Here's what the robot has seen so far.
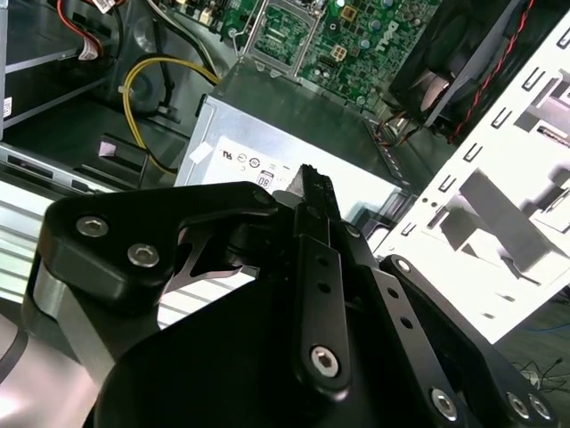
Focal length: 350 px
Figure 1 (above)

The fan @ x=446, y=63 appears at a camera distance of twenty-one centimetres.
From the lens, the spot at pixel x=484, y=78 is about nineteen centimetres away.
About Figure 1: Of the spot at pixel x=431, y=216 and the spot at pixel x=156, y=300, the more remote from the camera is the spot at pixel x=431, y=216.
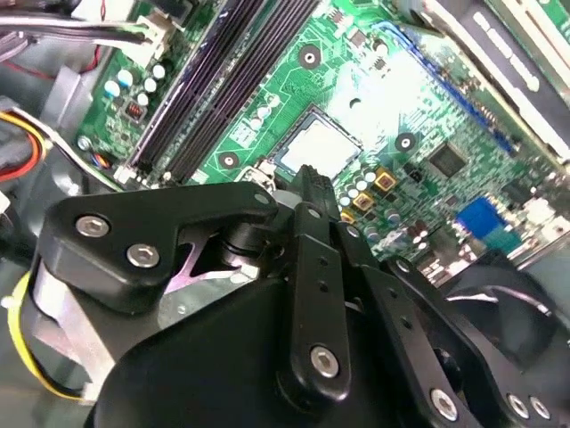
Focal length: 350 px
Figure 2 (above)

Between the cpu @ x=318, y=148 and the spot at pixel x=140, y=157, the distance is ten centimetres.
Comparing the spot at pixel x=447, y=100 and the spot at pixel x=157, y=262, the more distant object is the spot at pixel x=447, y=100.
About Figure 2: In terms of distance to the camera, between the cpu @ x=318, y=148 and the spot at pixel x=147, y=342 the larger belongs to the cpu @ x=318, y=148.
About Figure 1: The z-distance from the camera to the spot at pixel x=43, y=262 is seven centimetres.
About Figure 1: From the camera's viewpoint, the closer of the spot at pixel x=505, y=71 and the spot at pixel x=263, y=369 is the spot at pixel x=263, y=369.
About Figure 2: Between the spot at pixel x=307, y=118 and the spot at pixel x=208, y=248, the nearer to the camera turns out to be the spot at pixel x=208, y=248.
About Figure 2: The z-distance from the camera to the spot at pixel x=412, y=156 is twenty-one centimetres.
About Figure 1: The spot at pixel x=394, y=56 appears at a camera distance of thirty-one centimetres.
